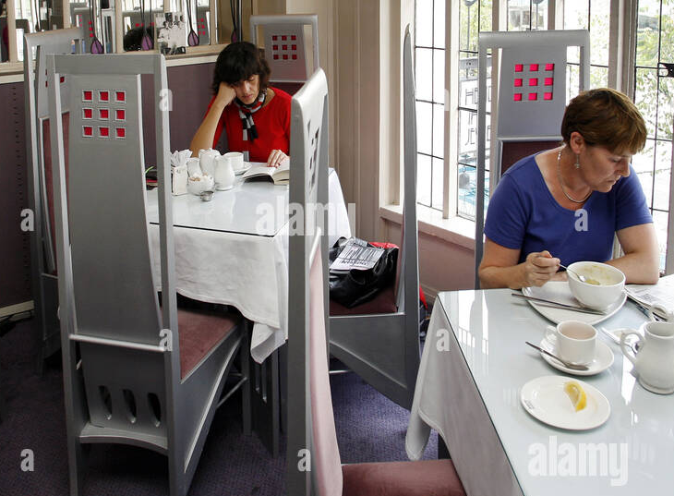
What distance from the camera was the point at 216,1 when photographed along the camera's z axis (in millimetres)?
5002

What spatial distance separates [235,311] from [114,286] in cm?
61

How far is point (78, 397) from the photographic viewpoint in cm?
275

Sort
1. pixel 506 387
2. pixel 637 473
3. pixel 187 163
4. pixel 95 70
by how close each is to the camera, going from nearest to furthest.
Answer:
pixel 637 473, pixel 506 387, pixel 95 70, pixel 187 163

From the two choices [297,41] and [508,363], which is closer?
[508,363]

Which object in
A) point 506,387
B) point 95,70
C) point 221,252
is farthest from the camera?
point 221,252

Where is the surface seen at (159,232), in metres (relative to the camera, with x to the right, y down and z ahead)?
(-0.56, -0.05, 2.70)

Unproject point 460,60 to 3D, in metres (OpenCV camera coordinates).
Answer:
(0.61, -0.93, 4.38)

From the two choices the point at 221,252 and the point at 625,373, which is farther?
the point at 221,252

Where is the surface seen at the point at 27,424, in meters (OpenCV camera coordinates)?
(-1.22, 0.70, 3.37)

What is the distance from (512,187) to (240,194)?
1209 mm

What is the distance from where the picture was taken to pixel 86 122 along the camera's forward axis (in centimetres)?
250

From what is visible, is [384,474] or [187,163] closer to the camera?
[384,474]

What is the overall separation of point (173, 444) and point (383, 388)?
34.3 inches

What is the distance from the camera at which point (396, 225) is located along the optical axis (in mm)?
4780

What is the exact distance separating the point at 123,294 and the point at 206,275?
0.44 metres

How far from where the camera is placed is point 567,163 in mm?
2574

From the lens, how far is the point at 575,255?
261 cm

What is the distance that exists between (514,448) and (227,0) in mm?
4039

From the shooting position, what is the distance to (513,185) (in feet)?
8.46

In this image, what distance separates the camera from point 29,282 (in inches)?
177

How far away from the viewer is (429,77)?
464 cm

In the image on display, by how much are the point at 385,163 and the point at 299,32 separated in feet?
2.85
